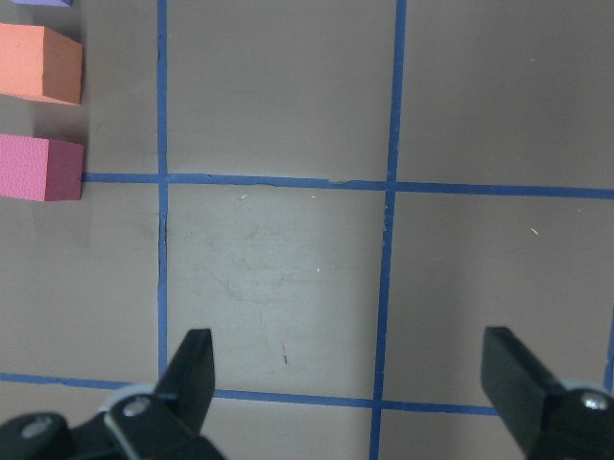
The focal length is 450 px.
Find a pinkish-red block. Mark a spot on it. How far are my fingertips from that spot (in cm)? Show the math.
Where the fingertips would meet: at (347, 337), depth ≈ 15.9 cm
Pinkish-red block: at (40, 168), depth ≈ 42.1 cm
Forward = object depth - fingertip depth = 42.1 - 15.9 = 26.2 cm
Right of the fingertips ≈ -26.9 cm
Down from the fingertips ≈ -9.6 cm
Total distance = sqrt(forward^2 + right^2 + down^2) = sqrt(26.2^2 + (-26.9)^2 + (-9.6)^2) = 38.8 cm
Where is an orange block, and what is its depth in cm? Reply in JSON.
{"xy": [38, 64], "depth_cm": 41.0}
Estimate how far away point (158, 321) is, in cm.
49.4
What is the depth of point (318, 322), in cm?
48.3
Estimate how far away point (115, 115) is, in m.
0.47
